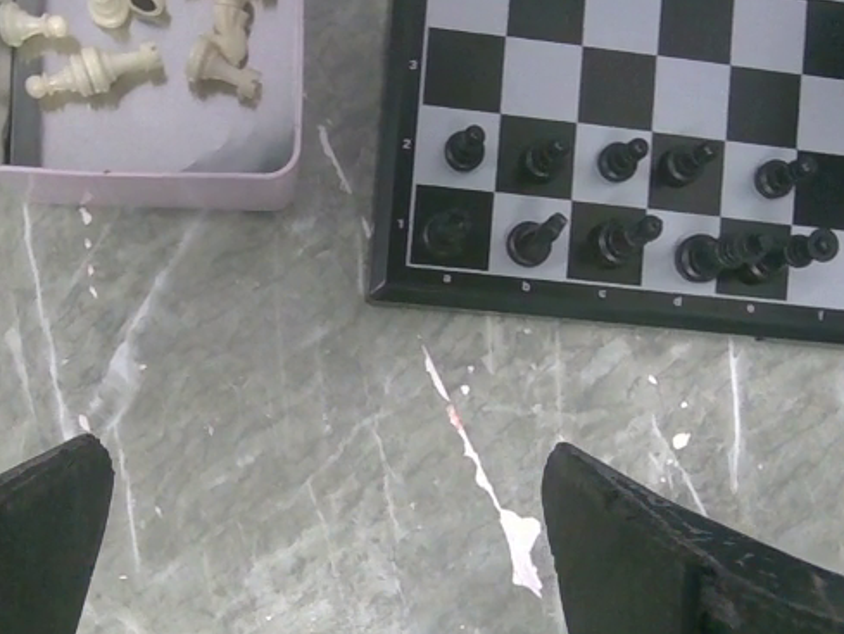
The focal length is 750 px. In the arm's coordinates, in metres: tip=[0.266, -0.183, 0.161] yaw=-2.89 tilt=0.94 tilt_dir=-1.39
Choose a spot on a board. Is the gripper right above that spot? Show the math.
Board: pixel (841, 56)
Where the gripper would land: (303, 426)
Gap right in the picture ≈ 0.222 m
Gap up in the picture ≈ 0.156 m
Picture right, in the arm's axes = (cos(yaw), sin(yaw)) = (cos(-2.89), sin(-2.89)) = (-0.969, -0.249)
Picture up, in the arm's axes = (-sin(yaw), cos(yaw)) = (0.249, -0.969)
Move = gap right × picture right + gap up × picture up = 0.222 × (-0.969, -0.249) + 0.156 × (0.249, -0.969) = (-0.176, -0.206) m
Target = tip + move = (0.266, -0.183) + (-0.176, -0.206) = (0.090, -0.389) m
Length of the move = √((-0.176)² + (-0.206)²) = 0.271 m
Lined up (within 0.02 m)? 0.271 ≥ 0.02, so no
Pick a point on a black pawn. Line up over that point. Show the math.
Black pawn: pixel (530, 239)
Where the gripper would land: (303, 426)
Gap right in the picture ≈ 0.082 m
Gap up in the picture ≈ 0.071 m
Picture right, in the arm's axes = (cos(yaw), sin(yaw)) = (cos(-2.89), sin(-2.89)) = (-0.969, -0.249)
Picture up, in the arm's axes = (-sin(yaw), cos(yaw)) = (0.249, -0.969)
Move = gap right × picture right + gap up × picture up = 0.082 × (-0.969, -0.249) + 0.071 × (0.249, -0.969) = (-0.062, -0.089) m
Target = tip + move = (0.266, -0.183) + (-0.062, -0.089) = (0.204, -0.272) m
Length of the move = √((-0.062)² + (-0.089)²) = 0.108 m
Lined up before moving (within 0.02 m)? 0.108 ≥ 0.02, so no
